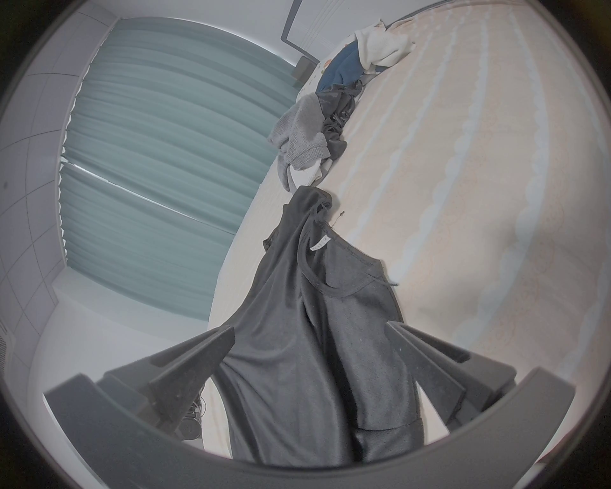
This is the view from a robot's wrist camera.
Depth of the spot at pixel (322, 300) from the viewer? In millimetres, please.
Answer:
191
Is the spot at pixel (252, 342) further away from the camera than the spot at pixel (168, 144)?
Answer:
Nope.
What distance is the spot at pixel (412, 248) from the camera at? In millimetres, please.
Answer:
127
Estimate how far from the lens the spot at pixel (251, 262) is. In millimetres, please.
Answer:
541
Compared with the spot at pixel (236, 258), is the spot at pixel (239, 143) farther from the camera?
Answer:
Yep.
Compute the norm of the vector from the spot at pixel (252, 342) to the spot at pixel (251, 262). In millimetres, please.
Answer:
288
I'd like to know the distance between the spot at pixel (239, 143) and the spot at pixel (168, 144). In millimetres, please.
Answer:
644
If I drew a straight line from the spot at pixel (236, 258) to the spot at pixel (412, 248), how long would it be? In millimetres, please.
Answer:
875
